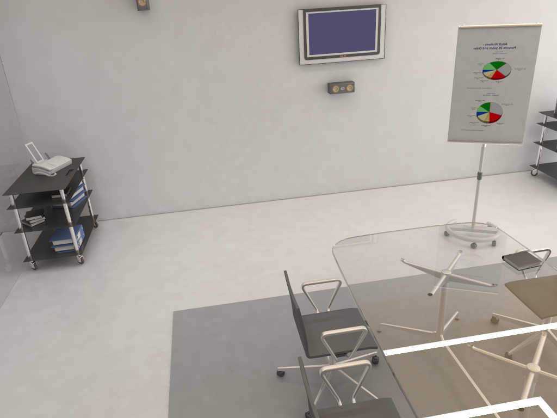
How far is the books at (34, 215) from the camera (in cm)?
484.5
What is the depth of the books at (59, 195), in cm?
484.0
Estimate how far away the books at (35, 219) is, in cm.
486.4
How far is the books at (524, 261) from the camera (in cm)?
322.8
